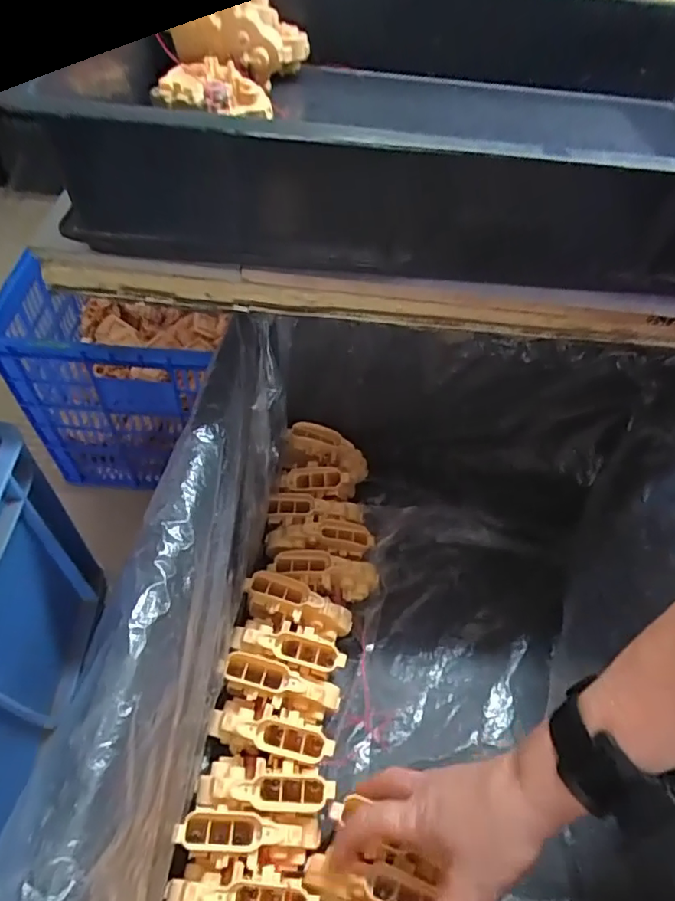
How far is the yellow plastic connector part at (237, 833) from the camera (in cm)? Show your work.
Opposite edges: (175, 829), (320, 834)
Physical size ≈ 10.5 cm
Size in pixels = sqrt((320 - 175)^2 + (834 - 829)^2) = 145 px
Focal length ≈ 540 px
Distance = focal length * physical size / size in pixels = 540 * 10.5 / 145 = 39.1 cm
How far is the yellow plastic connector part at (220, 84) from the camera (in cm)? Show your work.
Opposite edges: (150, 91), (273, 108)
Physical size ≈ 11.6 cm
Size in pixels = sqrt((273 - 150)^2 + (108 - 91)^2) = 124 px
Distance = focal length * physical size / size in pixels = 540 * 11.6 / 124 = 50.5 cm
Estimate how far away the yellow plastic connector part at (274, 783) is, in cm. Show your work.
Opposite edges: (200, 778), (334, 794)
Physical size ≈ 10.3 cm
Size in pixels = sqrt((334 - 200)^2 + (794 - 778)^2) = 135 px
Distance = focal length * physical size / size in pixels = 540 * 10.3 / 135 = 41.2 cm
